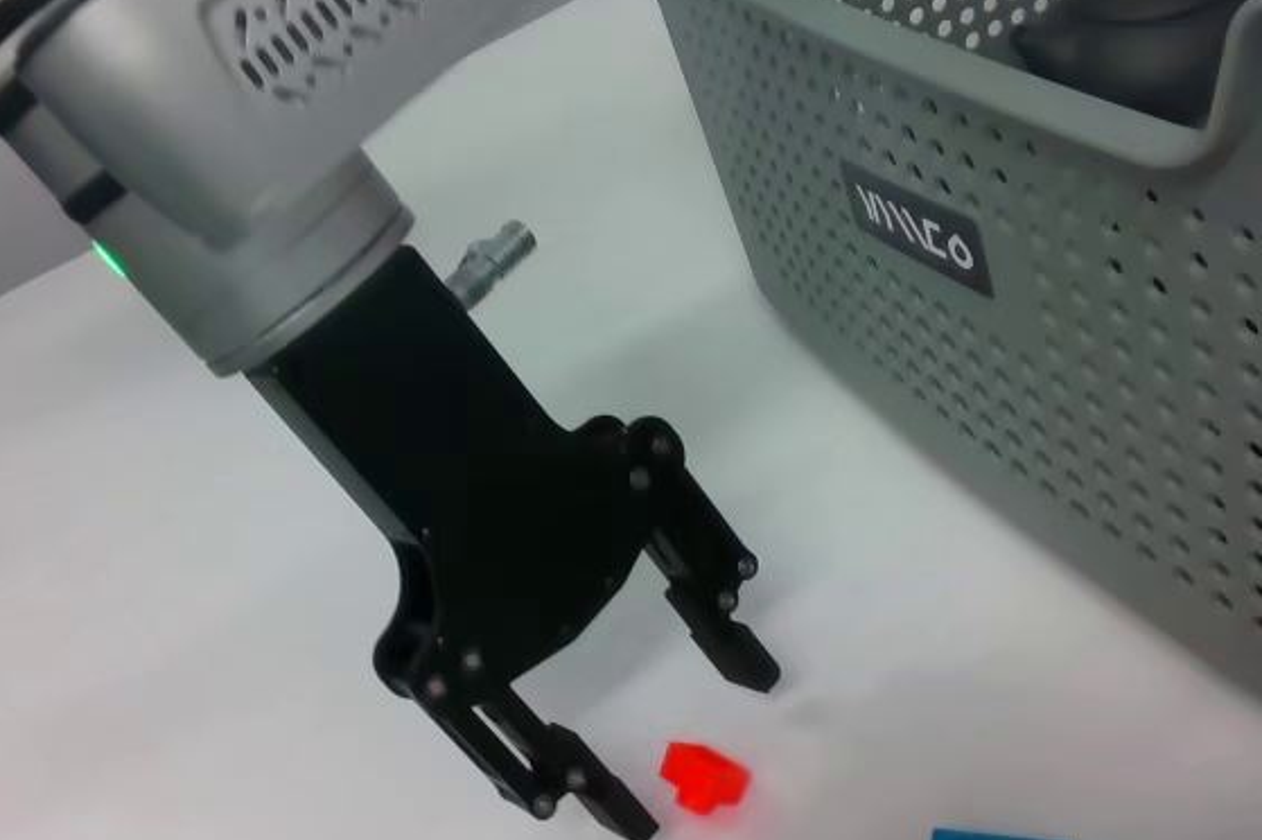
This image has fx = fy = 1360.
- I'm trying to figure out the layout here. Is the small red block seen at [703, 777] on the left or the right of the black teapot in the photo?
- left
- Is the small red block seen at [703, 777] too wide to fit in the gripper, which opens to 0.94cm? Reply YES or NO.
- YES
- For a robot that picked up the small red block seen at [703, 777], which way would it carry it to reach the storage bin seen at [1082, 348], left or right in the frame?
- right
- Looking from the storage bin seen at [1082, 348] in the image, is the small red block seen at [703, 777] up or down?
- down
